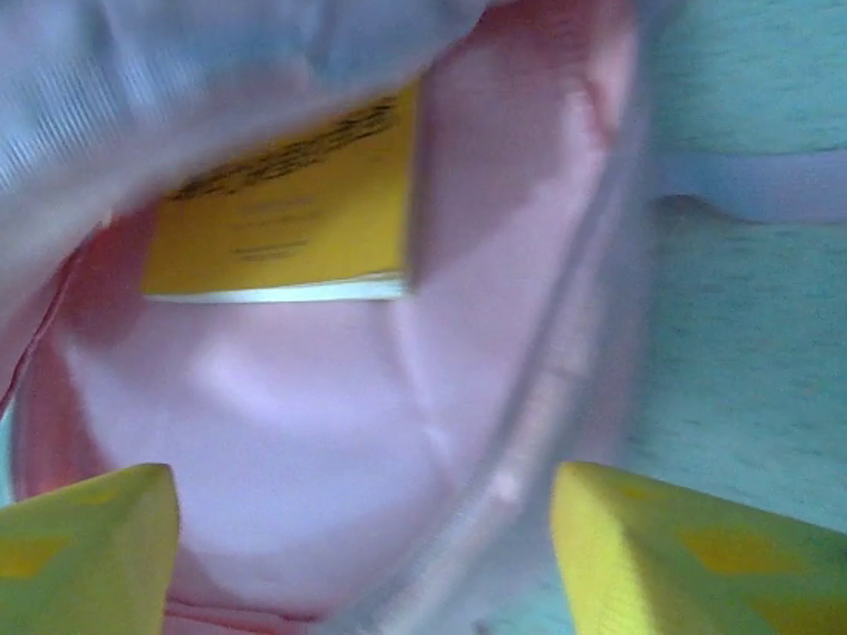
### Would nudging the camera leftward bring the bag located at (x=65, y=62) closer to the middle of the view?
Yes

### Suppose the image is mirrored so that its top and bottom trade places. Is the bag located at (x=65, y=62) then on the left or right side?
Left

